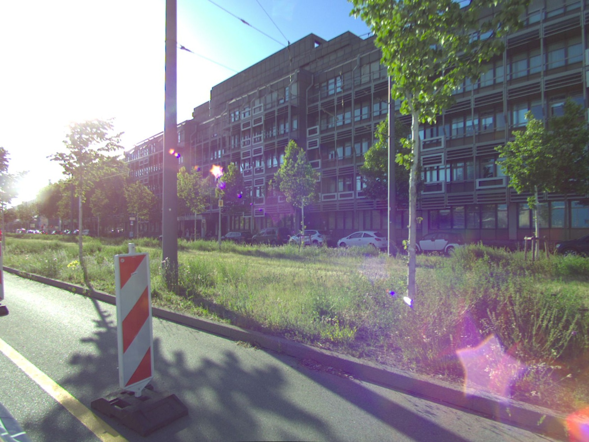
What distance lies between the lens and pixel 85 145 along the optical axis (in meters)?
12.2

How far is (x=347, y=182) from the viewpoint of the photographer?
1714 inches

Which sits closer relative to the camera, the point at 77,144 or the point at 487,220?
the point at 77,144

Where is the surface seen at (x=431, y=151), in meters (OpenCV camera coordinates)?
(12.77, -6.32, 34.91)

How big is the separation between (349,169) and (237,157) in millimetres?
18025

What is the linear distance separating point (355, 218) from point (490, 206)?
1426cm

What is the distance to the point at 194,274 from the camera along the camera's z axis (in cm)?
885

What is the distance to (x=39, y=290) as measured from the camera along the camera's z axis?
862 cm

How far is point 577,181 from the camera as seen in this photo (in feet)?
73.3

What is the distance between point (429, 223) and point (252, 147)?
82.9 ft

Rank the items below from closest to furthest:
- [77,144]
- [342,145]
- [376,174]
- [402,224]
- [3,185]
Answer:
[77,144]
[3,185]
[376,174]
[402,224]
[342,145]

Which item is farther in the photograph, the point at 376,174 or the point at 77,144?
the point at 376,174

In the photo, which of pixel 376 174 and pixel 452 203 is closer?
pixel 376 174

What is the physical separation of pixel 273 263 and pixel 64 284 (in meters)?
7.16

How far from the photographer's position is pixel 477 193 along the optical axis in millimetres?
31984

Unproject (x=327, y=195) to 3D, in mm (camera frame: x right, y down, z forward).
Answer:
(3919, -2927, 43747)

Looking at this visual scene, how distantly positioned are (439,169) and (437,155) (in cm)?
127

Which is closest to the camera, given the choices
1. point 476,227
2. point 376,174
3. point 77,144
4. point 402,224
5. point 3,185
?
point 77,144

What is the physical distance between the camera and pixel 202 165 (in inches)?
2534

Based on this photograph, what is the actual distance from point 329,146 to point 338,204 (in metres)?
7.53

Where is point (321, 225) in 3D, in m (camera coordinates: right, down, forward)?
(3.35, 0.54, 45.99)

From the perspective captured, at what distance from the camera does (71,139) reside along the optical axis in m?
11.9

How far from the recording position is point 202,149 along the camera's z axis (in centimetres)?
6432
